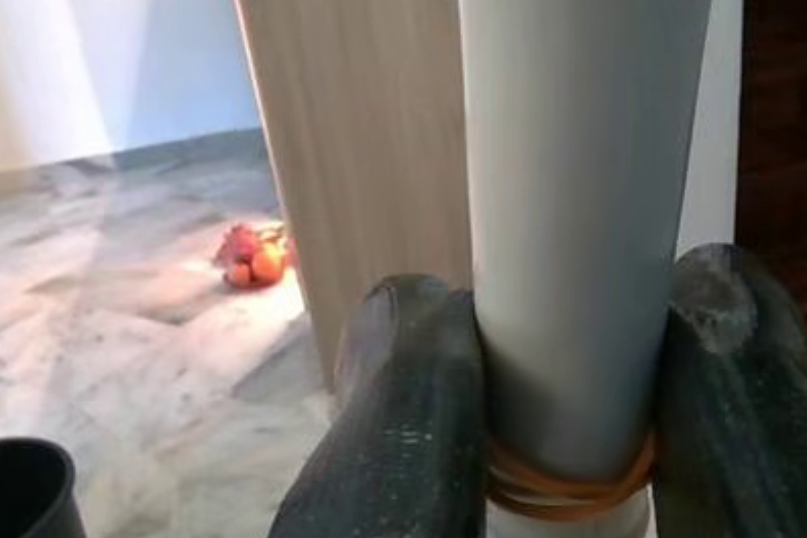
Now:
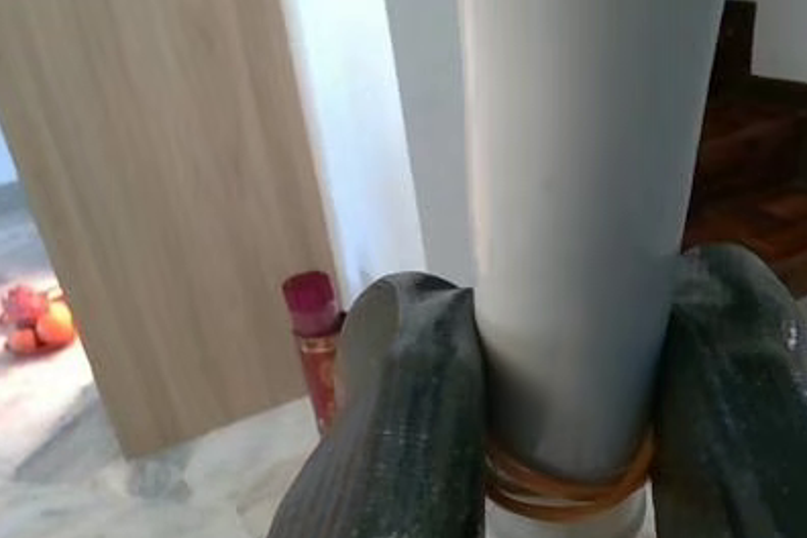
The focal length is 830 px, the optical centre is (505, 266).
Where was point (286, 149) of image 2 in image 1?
hidden
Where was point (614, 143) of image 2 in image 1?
moved
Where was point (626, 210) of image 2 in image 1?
moved
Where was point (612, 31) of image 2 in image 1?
moved
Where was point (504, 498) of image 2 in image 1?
on the gripper
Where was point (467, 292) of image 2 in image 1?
on the gripper
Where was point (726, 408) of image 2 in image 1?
on the gripper
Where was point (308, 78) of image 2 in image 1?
hidden
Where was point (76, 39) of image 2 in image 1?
out of view
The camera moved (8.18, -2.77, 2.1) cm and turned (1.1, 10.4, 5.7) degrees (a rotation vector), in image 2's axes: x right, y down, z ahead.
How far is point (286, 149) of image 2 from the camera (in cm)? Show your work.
Match in image 1: hidden, so can't triangulate
Estimated depth ≈ 134.5 cm
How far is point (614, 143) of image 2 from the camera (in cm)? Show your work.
Match in image 1: it moved, so can't triangulate
Estimated depth ≈ 6.9 cm
